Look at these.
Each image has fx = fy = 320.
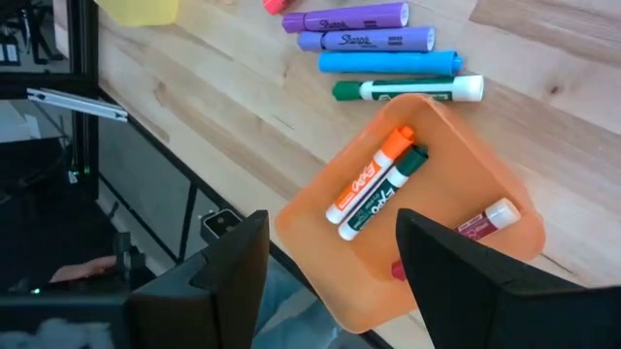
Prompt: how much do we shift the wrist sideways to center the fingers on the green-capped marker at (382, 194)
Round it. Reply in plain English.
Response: The side-to-side move that centers the gripper on the green-capped marker at (382, 194) is 5cm right.

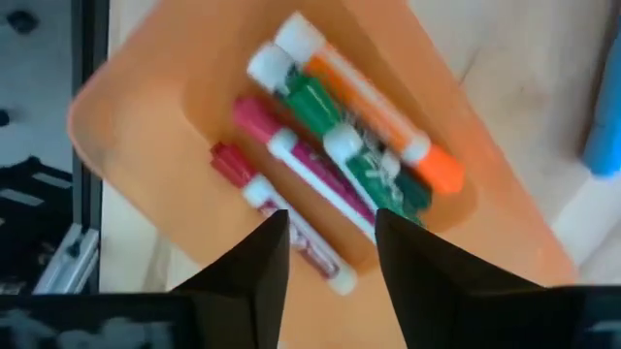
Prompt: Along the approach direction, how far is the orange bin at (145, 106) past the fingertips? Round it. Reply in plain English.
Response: Depth-wise, along the approach, the orange bin at (145, 106) lies in front of the fingers by 9cm.

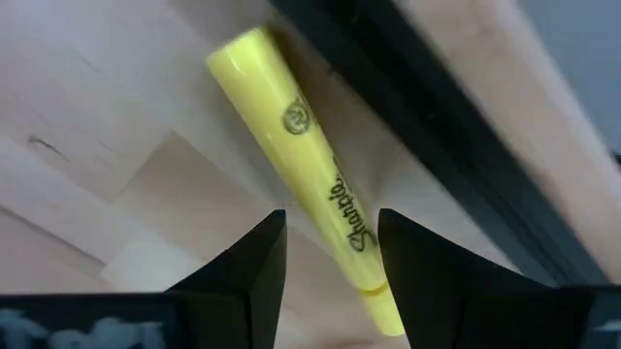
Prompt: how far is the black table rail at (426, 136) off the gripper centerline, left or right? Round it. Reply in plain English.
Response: The left/right gap between the gripper fingers and the black table rail at (426, 136) measures 2cm right.

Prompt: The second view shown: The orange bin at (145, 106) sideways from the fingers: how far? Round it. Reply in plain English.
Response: The left/right displacement of the orange bin at (145, 106) relative to the tool tip is 10cm left.

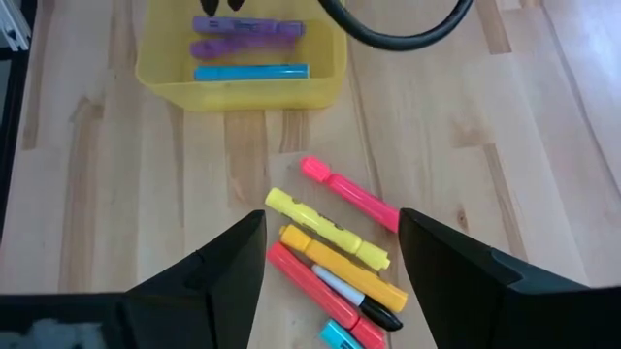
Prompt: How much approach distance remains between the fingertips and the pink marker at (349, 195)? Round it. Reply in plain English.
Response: Ignoring sideways offset, the pink marker at (349, 195) is ahead of the fingertips along the approach axis by 16cm.

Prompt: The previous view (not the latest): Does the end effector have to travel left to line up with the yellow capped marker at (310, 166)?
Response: Yes

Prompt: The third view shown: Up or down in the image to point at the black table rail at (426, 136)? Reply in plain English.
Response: To aim directly at the black table rail at (426, 136), the end effector must shift, in its own camera frame, up.

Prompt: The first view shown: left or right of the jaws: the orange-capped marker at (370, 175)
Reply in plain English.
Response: Measured against the claw, the orange-capped marker at (370, 175) lies right.

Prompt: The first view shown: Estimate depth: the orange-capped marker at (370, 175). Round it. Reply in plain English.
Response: The depth of the orange-capped marker at (370, 175) is 28cm.

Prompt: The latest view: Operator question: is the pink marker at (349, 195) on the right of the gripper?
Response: Yes

